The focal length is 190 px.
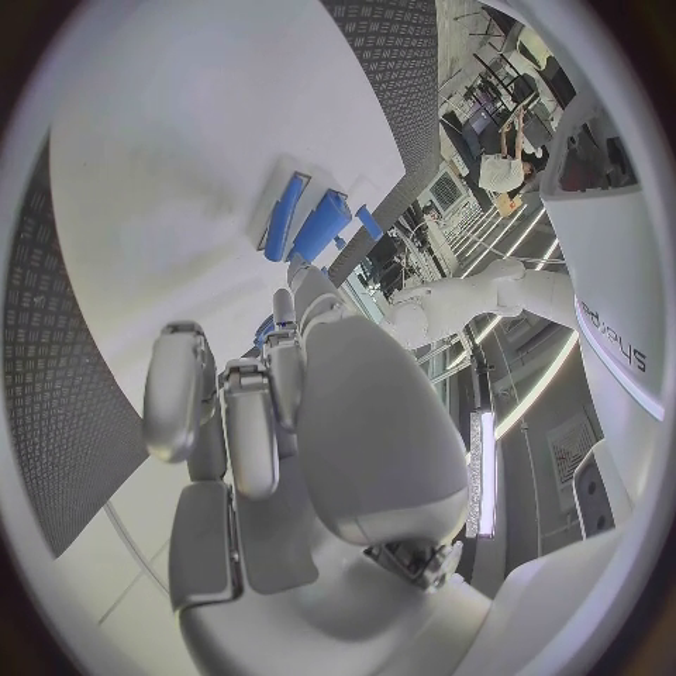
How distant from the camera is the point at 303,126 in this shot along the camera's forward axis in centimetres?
8.4

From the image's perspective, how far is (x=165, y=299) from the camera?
0.320ft

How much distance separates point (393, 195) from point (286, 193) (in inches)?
13.03

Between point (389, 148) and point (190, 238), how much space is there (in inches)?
8.46

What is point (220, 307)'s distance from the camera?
6.57 inches

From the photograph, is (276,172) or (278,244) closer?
(276,172)

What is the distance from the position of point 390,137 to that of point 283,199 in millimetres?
147

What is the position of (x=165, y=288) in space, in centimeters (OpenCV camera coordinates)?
(-10.6, -2.5, 9.2)

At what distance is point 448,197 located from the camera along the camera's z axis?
192.6 centimetres

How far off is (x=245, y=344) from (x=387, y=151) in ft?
1.054

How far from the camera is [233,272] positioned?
146 mm

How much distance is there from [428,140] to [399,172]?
0.078 metres

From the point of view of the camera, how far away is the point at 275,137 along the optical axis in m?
0.078

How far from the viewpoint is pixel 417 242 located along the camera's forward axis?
733mm

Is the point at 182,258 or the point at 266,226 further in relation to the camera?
the point at 266,226

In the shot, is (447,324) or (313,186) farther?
(447,324)

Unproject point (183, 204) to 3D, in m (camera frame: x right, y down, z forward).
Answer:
(-0.072, -0.052, 0.067)

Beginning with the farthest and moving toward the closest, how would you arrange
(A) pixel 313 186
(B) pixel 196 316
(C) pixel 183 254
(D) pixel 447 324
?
(D) pixel 447 324, (B) pixel 196 316, (A) pixel 313 186, (C) pixel 183 254

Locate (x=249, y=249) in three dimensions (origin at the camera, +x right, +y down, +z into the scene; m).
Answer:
(-0.067, -0.058, 0.142)

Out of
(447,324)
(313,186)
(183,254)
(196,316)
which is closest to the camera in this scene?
(183,254)

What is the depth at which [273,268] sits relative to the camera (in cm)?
19.9

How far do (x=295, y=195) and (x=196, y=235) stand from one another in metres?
0.064

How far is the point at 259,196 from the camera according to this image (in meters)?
0.106
